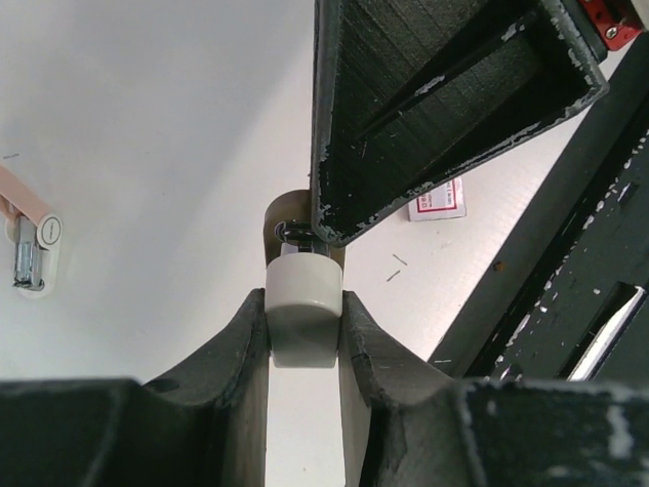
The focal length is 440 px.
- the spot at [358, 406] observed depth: 8 centimeters
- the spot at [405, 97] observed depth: 11 centimeters
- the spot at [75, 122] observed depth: 33 centimeters
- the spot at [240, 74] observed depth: 32 centimeters
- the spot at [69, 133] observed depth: 33 centimeters
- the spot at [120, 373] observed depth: 33 centimeters
